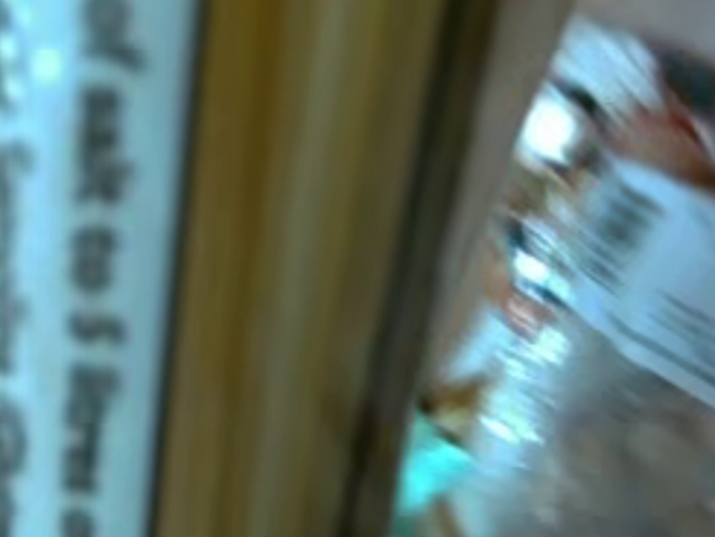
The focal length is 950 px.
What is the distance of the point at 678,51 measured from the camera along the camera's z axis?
0.819 ft

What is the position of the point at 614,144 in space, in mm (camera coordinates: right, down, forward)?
(59, -30, 246)

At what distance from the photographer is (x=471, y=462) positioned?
27.2 cm

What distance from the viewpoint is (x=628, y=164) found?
242 millimetres

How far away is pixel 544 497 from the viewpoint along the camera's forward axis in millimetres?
263

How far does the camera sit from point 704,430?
0.236 metres

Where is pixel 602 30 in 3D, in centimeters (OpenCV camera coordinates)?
(6.0, -6.1, 25.9)

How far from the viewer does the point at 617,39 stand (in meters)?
0.256

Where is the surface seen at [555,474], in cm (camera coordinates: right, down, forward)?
(4.7, 5.1, 26.0)

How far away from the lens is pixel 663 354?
0.237 metres

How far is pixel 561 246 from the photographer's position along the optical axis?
9.83 inches

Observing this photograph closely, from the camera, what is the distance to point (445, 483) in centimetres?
27.6
